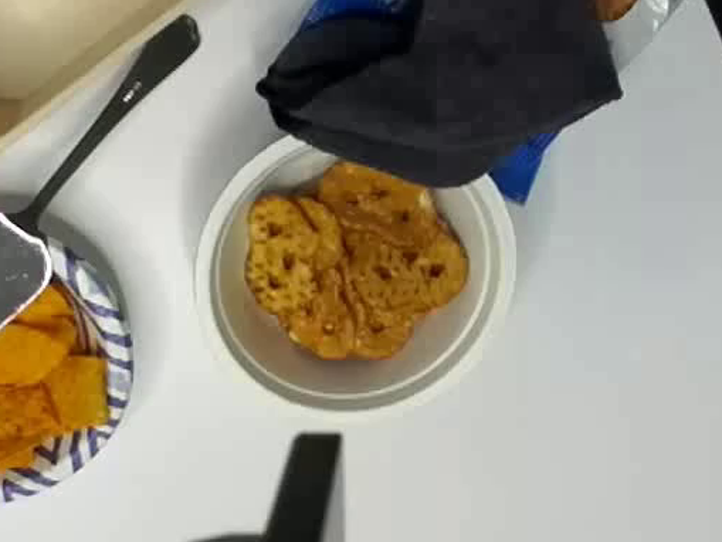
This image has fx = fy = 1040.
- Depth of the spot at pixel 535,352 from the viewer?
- ~57.1 cm
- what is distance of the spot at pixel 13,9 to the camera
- ~47.9 cm
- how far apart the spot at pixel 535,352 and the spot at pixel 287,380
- ~14.5 cm
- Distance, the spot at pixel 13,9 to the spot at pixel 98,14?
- ~3.6 cm
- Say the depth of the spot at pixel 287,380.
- ~51.5 cm
